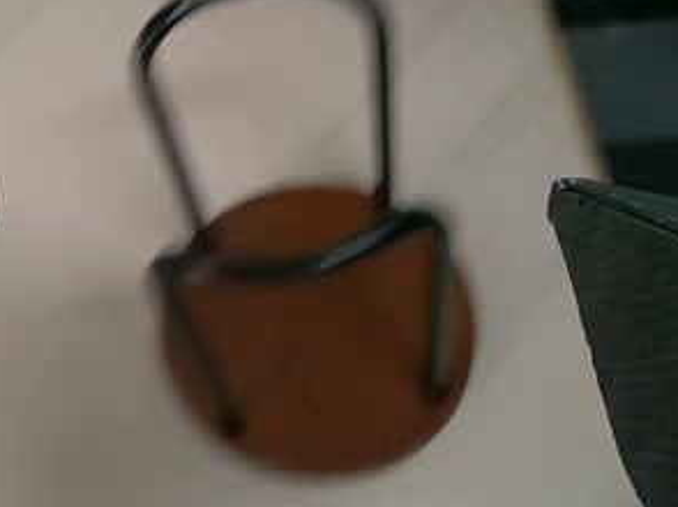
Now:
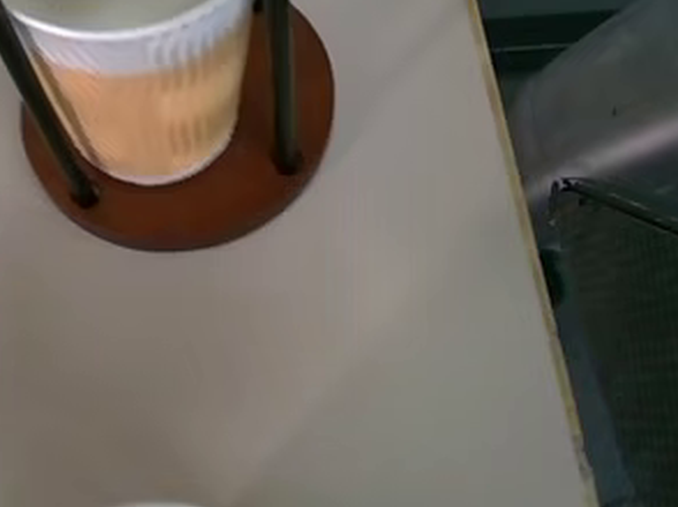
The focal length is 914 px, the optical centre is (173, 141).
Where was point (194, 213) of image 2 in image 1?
[339, 438]
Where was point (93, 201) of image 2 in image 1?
[238, 428]
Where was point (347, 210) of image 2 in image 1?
[496, 435]
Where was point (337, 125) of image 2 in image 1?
[480, 341]
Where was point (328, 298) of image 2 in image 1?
out of view
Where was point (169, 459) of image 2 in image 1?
out of view
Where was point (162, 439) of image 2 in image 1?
out of view
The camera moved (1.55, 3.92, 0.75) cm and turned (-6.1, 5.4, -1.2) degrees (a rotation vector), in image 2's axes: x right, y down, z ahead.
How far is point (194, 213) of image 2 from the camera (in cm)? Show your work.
In image 1: (339, 438)
Lens distortion: small
Corrected for the turn = (339, 438) rotated by (6.1, -5.4, 1.2) degrees = (243, 333)
Disparity in y = 333 - 213 = 120 px
Pixels from centre = 333 - 141 = 192 px
Depth = (focal length · move down - pixels from centre · move ahead) / disparity = (914 · 3.92 - 192 · 0.75) / 120 = (3582.88 - 144) / 120 = 3438.88 / 120 = 28.7 cm
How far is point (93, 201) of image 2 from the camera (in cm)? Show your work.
In image 1: (238, 428)
Lens distortion: small
Corrected for the turn = (238, 428) rotated by (6.1, -5.4, 1.2) degrees = (146, 324)
Disparity in y = 324 - 201 = 123 px
Pixels from centre = 324 - 141 = 183 px
Depth = (focal length · move down - pixels from centre · move ahead) / disparity = (914 · 3.92 - 183 · 0.75) / 123 = (3582.88 - 137.25) / 123 = 3445.63 / 123 = 28.0 cm
